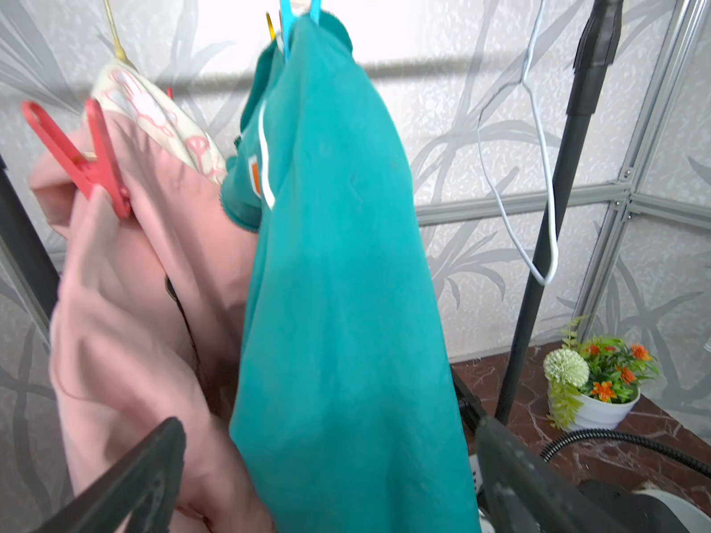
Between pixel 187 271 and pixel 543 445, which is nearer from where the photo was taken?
pixel 187 271

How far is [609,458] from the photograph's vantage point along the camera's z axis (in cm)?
59.0

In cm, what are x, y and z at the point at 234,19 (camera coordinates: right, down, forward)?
(-18.1, -34.3, 43.0)

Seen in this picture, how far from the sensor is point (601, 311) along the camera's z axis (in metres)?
0.834

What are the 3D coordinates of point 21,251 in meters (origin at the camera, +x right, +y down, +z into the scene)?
(-0.291, -0.013, 0.238)

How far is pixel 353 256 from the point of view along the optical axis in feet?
0.405

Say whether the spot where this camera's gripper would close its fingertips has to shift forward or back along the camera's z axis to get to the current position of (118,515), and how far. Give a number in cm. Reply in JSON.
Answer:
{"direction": "back", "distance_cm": 3.1}

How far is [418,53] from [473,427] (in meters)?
0.664

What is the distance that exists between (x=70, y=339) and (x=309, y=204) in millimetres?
101

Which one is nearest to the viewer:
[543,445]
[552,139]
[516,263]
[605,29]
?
[605,29]

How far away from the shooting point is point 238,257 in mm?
244

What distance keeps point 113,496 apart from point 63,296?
0.083m

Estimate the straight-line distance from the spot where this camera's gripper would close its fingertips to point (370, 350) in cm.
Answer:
4.3

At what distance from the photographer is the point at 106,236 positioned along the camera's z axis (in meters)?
0.137

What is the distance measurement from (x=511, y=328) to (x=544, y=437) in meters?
0.285

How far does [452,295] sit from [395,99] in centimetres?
44.0

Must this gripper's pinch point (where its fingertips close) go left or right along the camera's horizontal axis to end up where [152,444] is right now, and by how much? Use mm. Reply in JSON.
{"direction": "left", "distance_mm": 48}

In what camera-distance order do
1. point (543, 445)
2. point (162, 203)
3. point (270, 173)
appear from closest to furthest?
point (270, 173), point (162, 203), point (543, 445)

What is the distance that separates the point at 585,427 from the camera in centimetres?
58.3

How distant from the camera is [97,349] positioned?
110mm

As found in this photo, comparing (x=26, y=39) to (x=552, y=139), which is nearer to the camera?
(x=26, y=39)

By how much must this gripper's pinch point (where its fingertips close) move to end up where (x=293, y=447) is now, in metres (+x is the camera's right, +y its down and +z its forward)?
(-0.022, 0.028, 0.042)

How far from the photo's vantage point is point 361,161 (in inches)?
4.59

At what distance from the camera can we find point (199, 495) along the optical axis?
0.489 ft

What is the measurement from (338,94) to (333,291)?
71 mm

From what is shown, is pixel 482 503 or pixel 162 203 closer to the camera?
pixel 162 203

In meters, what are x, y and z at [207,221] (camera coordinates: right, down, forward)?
(-0.118, -0.033, 0.229)
